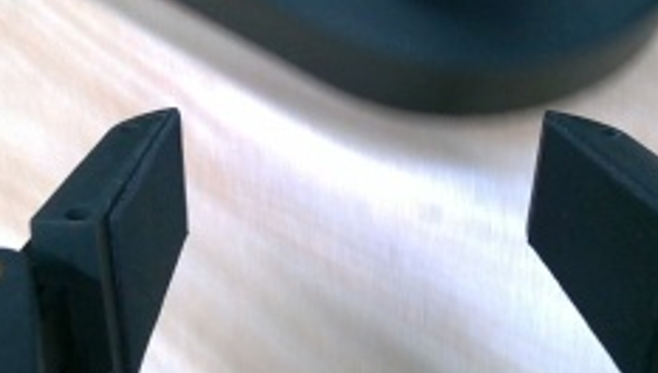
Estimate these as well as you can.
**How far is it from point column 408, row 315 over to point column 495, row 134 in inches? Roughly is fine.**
2

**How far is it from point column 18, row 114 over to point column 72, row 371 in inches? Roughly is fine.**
5

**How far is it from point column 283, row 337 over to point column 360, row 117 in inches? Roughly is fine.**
3

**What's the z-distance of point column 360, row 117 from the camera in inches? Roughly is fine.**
7

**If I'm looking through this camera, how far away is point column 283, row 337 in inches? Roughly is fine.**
6

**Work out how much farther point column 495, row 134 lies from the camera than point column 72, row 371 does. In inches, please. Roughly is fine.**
4

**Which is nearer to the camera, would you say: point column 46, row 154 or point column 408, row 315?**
point column 408, row 315

